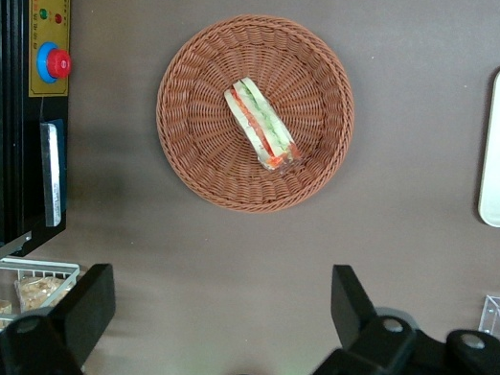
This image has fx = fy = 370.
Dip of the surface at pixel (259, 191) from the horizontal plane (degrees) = 48
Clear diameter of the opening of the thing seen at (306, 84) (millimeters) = 274
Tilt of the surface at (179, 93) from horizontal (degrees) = 55
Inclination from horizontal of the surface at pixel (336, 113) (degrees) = 58
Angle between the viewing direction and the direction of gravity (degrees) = 18
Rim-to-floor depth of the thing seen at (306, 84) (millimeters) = 43
